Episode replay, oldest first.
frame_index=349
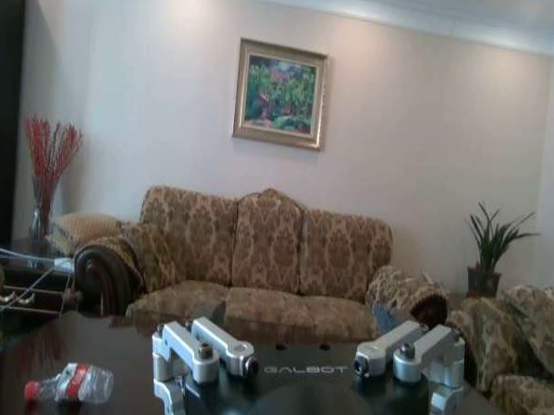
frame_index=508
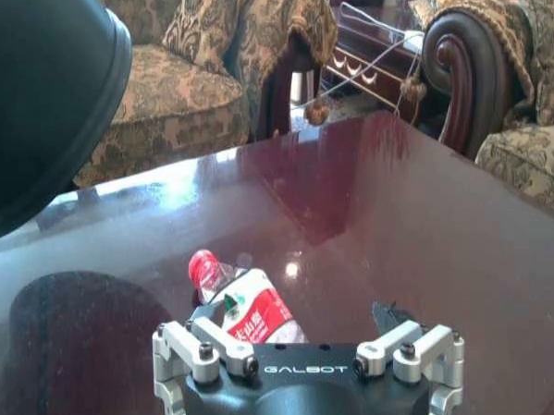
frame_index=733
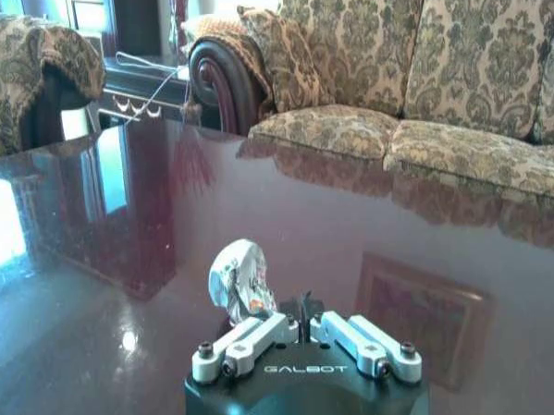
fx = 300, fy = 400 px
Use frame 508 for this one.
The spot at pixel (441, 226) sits 0.49 m from the camera.
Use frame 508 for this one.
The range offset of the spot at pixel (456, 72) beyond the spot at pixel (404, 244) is 0.58 m.
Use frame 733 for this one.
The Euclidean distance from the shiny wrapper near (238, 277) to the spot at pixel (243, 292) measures 0.01 m.
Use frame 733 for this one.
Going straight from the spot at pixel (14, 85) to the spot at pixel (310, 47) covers 1.29 m.
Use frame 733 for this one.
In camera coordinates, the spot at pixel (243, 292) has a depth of 0.24 m.
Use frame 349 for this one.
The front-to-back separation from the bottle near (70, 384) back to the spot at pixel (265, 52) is 1.99 m.
